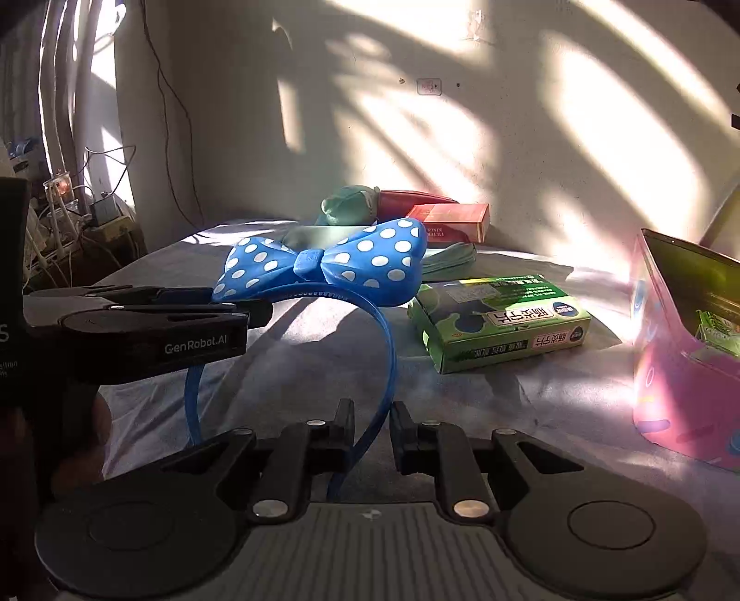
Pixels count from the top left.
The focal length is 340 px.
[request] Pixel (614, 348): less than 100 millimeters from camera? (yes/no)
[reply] No.
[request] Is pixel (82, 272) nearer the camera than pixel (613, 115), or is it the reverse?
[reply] Pixel (613, 115) is closer.
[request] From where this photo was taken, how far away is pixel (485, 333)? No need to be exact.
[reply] About 210 millimeters from the camera.
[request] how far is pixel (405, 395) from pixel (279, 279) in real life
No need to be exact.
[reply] Roughly 110 millimeters in a straight line.
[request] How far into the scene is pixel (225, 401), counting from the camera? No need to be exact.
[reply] Its depth is about 207 millimeters.
